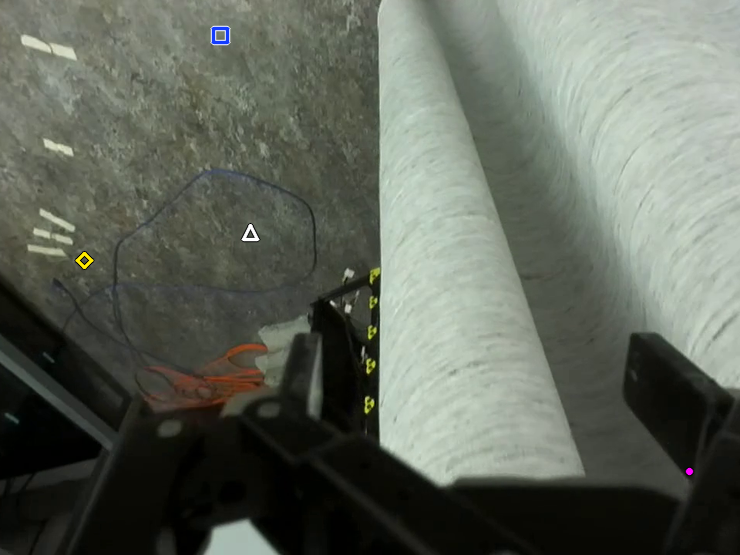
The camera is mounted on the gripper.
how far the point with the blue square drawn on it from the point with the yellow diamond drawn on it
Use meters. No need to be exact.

0.9

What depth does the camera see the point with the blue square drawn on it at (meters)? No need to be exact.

1.3

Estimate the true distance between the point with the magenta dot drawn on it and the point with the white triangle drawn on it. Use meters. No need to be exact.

1.7

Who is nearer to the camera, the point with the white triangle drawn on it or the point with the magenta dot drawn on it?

point with the magenta dot drawn on it

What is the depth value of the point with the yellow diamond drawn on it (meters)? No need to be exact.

1.8

